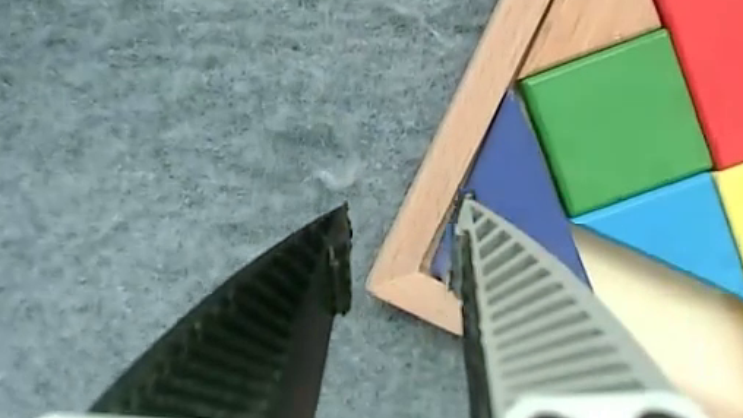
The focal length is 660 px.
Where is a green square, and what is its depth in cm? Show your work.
Pixel: (613, 116)
Opposite edges: (544, 148), (689, 97)
Size in the image = sqrt((689 - 544)**2 + (148 - 97)**2) = 154 px
True size ~ 3.5 cm
Depth = focal length * true size / size in the image = 660 * 3.5 / 154 = 15.0 cm
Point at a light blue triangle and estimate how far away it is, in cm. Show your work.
Pixel: (674, 224)
Opposite edges: (661, 262), (701, 175)
Size in the image = sqrt((701 - 661)**2 + (262 - 175)**2) = 96 px
True size ~ 2.3 cm
Depth = focal length * true size / size in the image = 660 * 2.3 / 96 = 15.8 cm
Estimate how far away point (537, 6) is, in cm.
15.3
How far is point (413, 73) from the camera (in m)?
0.16
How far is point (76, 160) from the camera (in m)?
0.17
